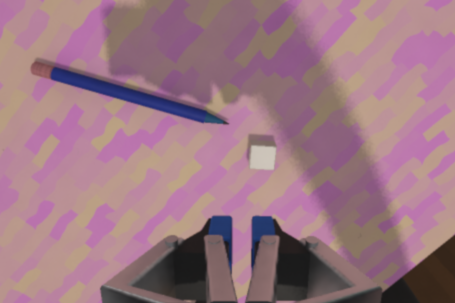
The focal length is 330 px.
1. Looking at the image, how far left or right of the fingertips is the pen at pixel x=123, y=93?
Estimate: 8.2 centimeters left.
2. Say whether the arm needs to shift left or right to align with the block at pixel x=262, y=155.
That's right.
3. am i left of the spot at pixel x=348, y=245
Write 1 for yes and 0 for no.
1
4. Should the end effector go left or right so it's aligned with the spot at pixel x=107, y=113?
Easy: left.
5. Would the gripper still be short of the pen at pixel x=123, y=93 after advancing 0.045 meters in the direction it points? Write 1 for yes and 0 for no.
1
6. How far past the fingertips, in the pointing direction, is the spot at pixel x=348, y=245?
I'd say 11.9 centimeters.
